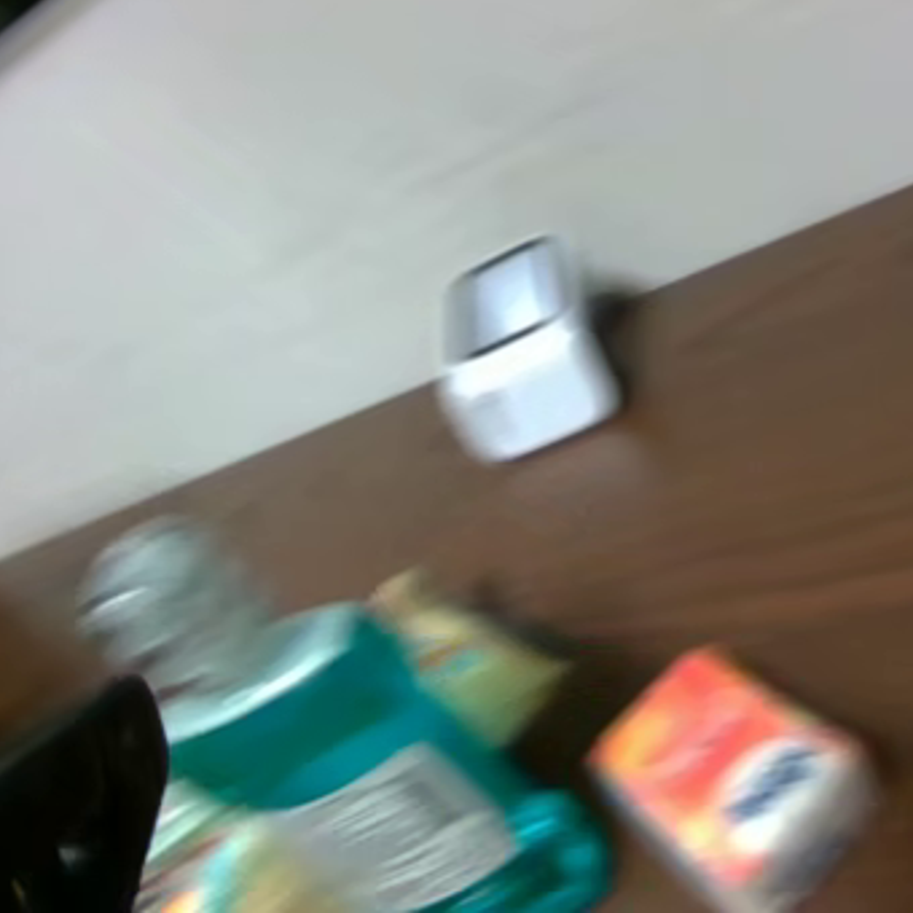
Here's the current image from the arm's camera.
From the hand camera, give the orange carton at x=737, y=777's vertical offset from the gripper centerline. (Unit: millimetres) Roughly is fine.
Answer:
Down 123 millimeters
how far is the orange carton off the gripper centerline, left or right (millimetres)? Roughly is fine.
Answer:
Right 43 millimeters
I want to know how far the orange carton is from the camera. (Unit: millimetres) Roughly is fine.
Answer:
247 millimeters
